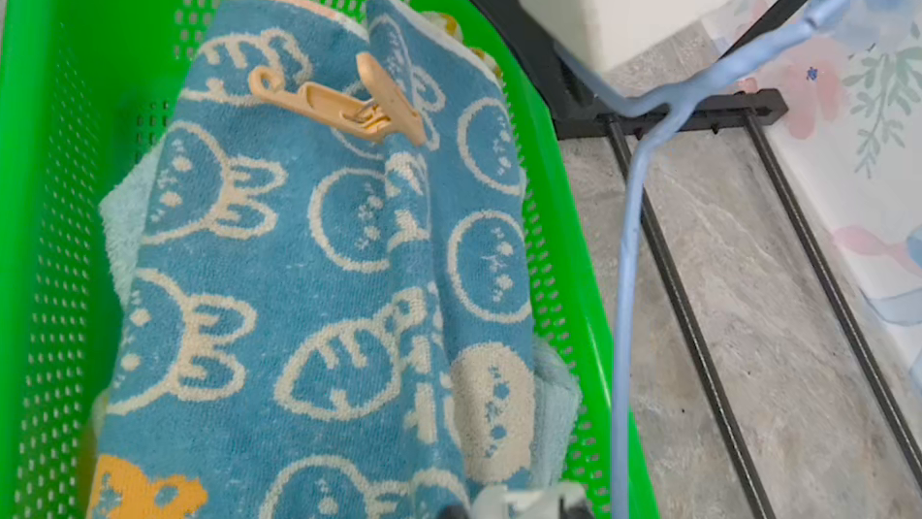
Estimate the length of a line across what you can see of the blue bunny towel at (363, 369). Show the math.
True span ≈ 16.0 cm
Opposite edges: (125, 319), (534, 405)
Span in the image = √((534 - 125)² + (405 - 319)²) = 418 px
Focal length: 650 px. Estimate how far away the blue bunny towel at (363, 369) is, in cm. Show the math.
Distance = focal length · true span / span in the image = 650 · 16.0 / 418 = 24.9 cm
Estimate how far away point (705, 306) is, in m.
0.524
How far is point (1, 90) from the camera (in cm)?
25.5
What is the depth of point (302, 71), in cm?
29.8
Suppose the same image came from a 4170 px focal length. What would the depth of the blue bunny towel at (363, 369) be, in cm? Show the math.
Distance = focal length · true span / span in the image = 4170 · 16.0 / 418 = 159.6 cm
